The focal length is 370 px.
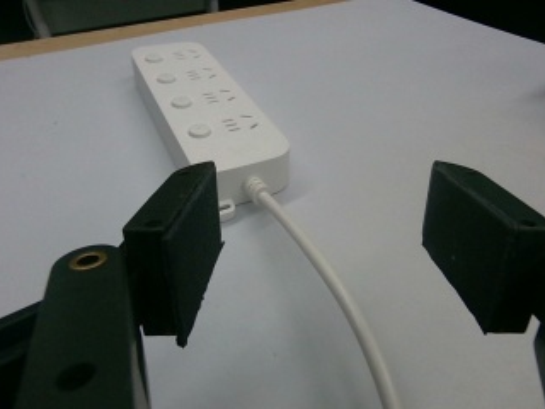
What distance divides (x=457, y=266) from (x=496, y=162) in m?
0.26

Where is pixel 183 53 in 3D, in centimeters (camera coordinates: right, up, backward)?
(-8.1, 13.9, -34.5)

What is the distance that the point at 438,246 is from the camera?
9.9 cm

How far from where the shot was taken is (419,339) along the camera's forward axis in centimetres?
18.1

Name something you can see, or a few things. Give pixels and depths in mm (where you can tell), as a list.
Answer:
- white power strip (203, 111): 271 mm
- white tabletop (450, 94): 386 mm
- white cable (326, 271)

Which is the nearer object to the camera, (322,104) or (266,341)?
(266,341)

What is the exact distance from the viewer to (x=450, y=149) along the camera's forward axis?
309 mm

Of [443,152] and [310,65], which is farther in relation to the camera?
[310,65]

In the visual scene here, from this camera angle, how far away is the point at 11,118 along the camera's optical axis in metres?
0.31

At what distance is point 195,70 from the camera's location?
0.32 m

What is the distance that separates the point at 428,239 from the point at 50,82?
1.243 ft

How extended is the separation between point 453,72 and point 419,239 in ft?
0.97

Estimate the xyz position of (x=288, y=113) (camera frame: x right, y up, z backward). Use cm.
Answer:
(1.6, 8.4, -34.2)

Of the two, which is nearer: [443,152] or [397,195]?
[397,195]

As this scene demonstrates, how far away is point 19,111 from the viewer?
1.053 feet

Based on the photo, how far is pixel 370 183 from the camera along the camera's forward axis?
10.68 inches

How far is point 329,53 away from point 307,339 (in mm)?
373

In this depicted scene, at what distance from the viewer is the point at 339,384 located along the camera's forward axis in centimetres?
16.5
